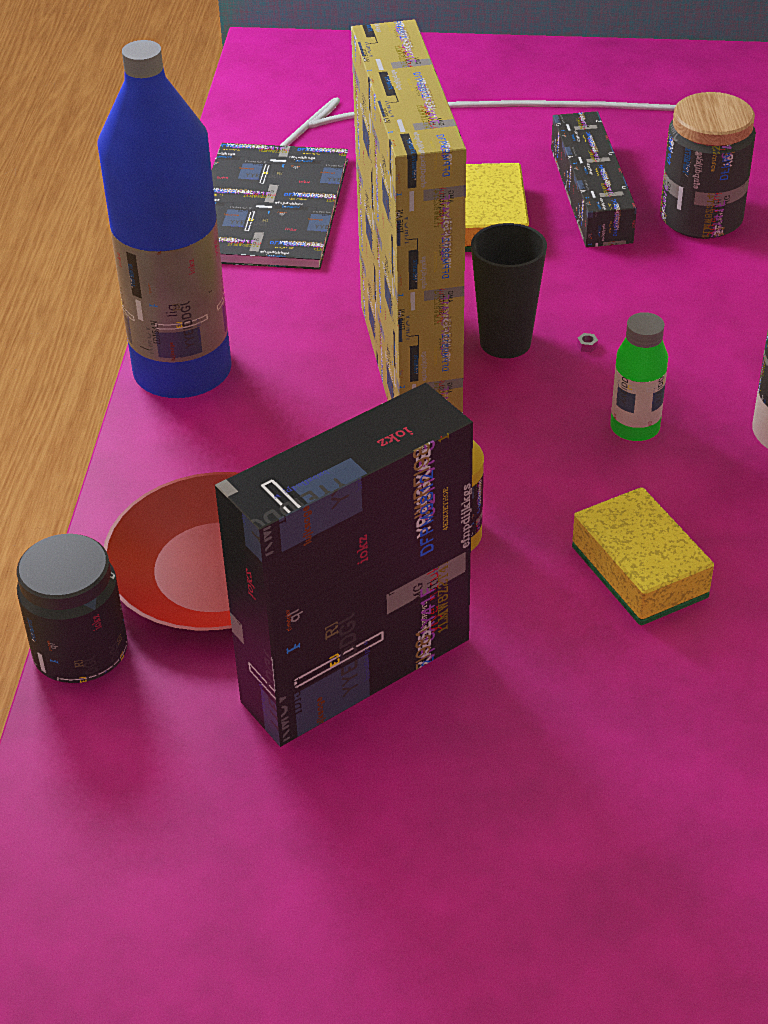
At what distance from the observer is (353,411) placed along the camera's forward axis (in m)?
1.508

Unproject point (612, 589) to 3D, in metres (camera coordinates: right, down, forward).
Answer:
(0.175, 0.059, 1.341)

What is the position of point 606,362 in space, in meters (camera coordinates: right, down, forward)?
(0.197, -0.132, 1.549)

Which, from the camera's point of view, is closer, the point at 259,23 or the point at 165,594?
the point at 165,594

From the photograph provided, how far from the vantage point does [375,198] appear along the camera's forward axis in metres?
1.414

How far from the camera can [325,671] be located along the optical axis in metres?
1.223

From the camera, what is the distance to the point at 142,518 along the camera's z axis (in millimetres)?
1391

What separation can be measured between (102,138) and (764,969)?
0.795 m

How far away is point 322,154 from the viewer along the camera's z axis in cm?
178.2

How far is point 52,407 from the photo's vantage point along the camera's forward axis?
2879 millimetres

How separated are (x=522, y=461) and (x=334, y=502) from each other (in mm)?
366

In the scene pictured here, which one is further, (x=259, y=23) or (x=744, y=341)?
(x=259, y=23)

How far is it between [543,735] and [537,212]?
2.155 feet

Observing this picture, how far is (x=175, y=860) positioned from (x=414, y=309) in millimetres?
470

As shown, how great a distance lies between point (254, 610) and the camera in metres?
1.164

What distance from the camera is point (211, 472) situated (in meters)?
1.418

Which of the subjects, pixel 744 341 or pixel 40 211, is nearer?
pixel 744 341
